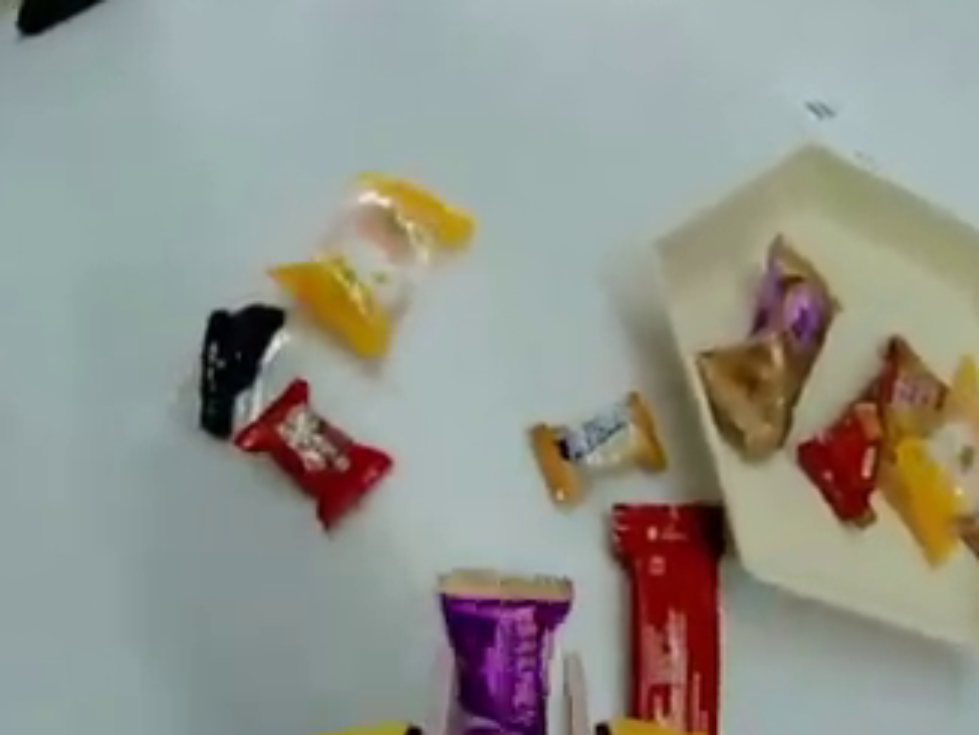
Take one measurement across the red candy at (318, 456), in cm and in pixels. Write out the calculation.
Real size ≈ 4.1 cm
Edges: (268, 410), (363, 498)
Apparent size = √((363 - 268)² + (498 - 410)²) = 129 px
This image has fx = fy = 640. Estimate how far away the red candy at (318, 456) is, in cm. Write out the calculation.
Depth = focal length · real size / apparent size = 640 · 4.1 / 129 = 20.3 cm
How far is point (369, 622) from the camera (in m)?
0.182
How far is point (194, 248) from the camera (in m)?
0.235
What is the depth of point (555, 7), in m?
0.326
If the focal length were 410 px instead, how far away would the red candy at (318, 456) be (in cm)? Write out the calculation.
Depth = focal length · real size / apparent size = 410 · 4.1 / 129 = 13.0 cm
